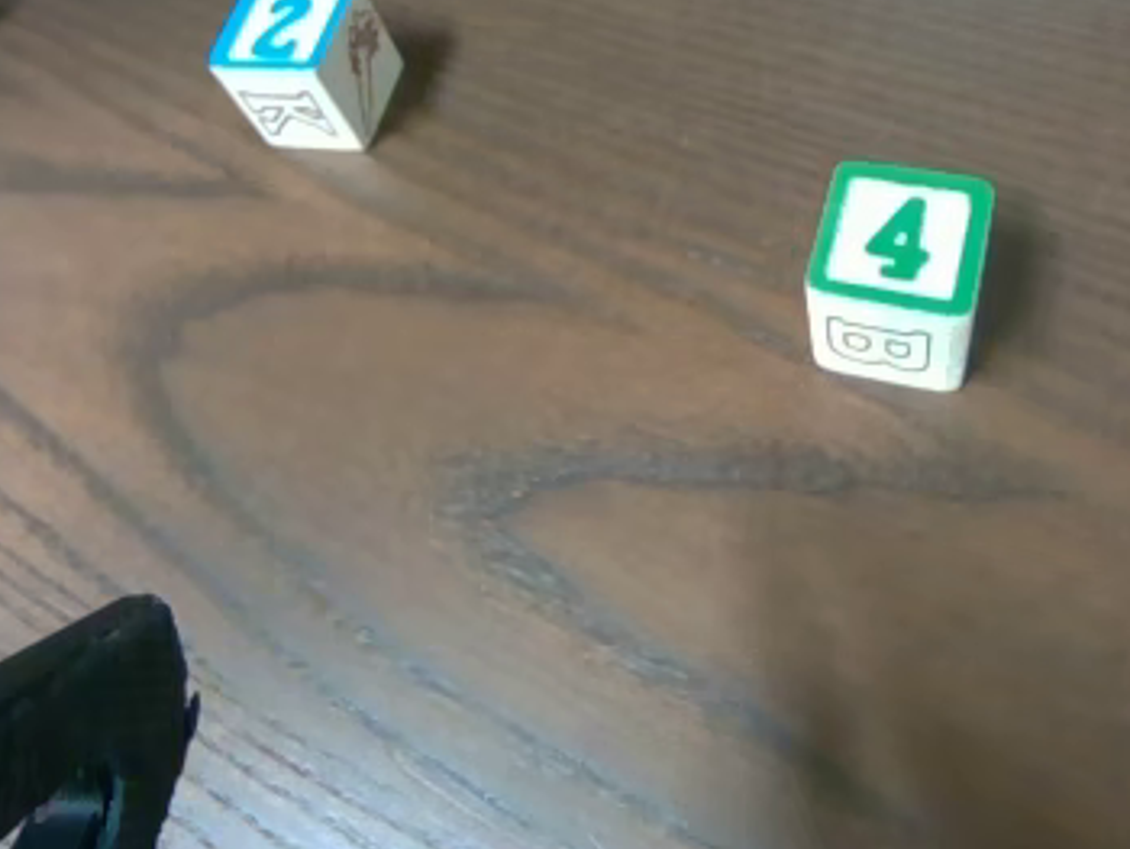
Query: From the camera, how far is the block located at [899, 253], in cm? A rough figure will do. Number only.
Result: 19
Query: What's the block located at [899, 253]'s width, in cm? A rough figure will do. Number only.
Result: 3
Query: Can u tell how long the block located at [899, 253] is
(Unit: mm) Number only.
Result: 42
